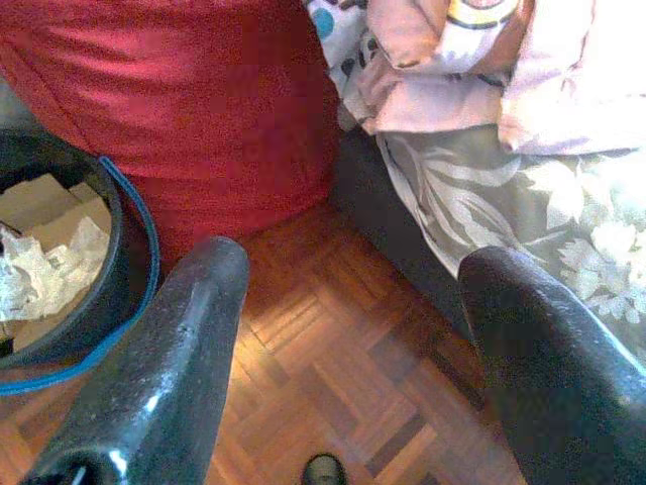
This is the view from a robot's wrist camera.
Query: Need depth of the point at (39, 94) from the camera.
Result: approx. 40.1 centimetres
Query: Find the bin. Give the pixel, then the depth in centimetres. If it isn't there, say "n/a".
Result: (112, 263), 42.9 centimetres
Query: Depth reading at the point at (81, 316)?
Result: approx. 42.2 centimetres
